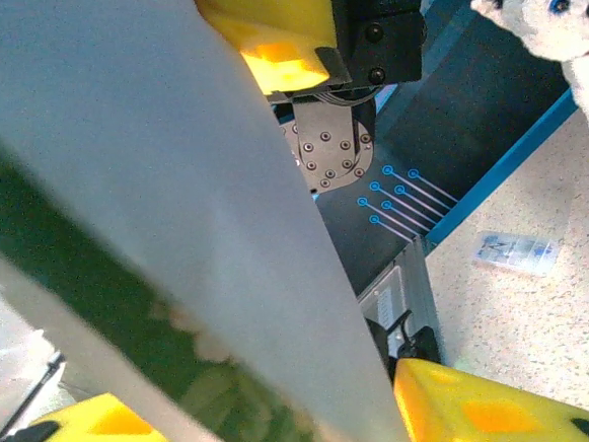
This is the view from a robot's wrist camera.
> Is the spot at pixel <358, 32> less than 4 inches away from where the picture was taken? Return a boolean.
False
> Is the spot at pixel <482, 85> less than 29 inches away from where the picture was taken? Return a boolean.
True
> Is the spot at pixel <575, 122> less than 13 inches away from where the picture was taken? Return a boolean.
False
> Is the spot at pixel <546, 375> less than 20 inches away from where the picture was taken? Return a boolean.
True
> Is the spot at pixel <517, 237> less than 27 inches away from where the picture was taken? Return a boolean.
True
